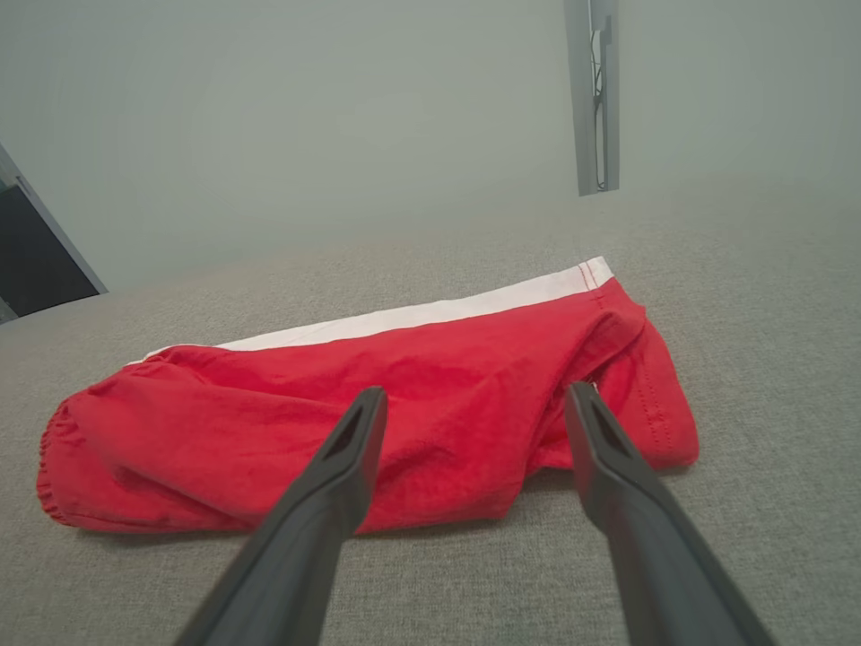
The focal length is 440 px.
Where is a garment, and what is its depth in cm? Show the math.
Pixel: (177, 447)
Endpoints: (38, 494), (669, 362)
Span in pixels = sqrt((669 - 38)^2 + (494 - 362)^2) = 645 px
True span: about 29.6 cm
Distance = focal length * true span / span in pixels = 440 * 29.6 / 645 = 20.2 cm
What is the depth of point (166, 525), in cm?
19.4
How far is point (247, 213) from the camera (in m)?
0.75
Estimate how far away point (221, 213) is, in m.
0.75
